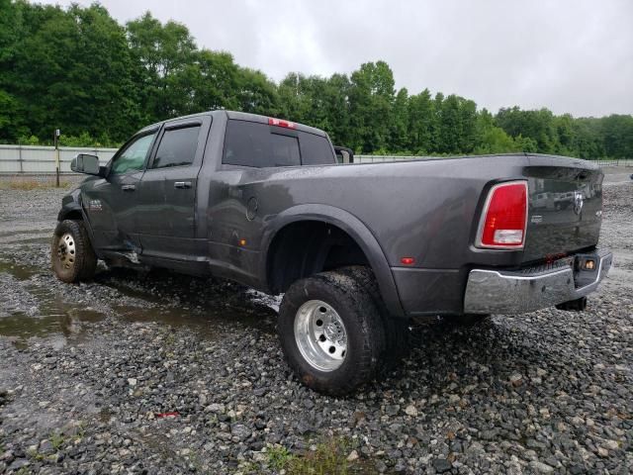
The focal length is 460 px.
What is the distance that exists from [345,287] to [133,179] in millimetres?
2910

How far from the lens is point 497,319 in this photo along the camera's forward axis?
4.51 metres

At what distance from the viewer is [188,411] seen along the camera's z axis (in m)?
2.75

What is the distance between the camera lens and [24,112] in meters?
38.8

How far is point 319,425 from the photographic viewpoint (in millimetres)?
2643

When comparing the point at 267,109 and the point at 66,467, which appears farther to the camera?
the point at 267,109

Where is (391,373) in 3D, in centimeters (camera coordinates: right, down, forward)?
(53, 96, 326)

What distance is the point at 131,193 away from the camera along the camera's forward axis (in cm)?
469

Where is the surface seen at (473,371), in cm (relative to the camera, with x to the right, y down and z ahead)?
(113, 96, 332)

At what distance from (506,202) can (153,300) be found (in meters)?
3.98

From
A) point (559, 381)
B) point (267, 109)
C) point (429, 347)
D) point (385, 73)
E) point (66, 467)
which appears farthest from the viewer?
point (385, 73)

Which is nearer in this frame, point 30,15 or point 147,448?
point 147,448

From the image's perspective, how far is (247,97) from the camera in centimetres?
5262

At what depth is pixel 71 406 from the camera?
2.77m

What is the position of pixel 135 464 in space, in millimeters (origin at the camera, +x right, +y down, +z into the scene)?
(-881, 1102, 2244)

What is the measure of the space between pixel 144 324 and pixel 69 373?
1.09 metres

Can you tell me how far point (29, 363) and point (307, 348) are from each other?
2038 mm

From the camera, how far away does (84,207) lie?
5418mm

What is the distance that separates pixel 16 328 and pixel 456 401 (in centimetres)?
376

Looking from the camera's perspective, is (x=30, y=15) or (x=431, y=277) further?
(x=30, y=15)

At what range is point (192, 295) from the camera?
5312 mm

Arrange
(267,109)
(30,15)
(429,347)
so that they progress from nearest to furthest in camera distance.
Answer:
(429,347), (30,15), (267,109)

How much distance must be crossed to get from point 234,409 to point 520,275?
5.90 ft
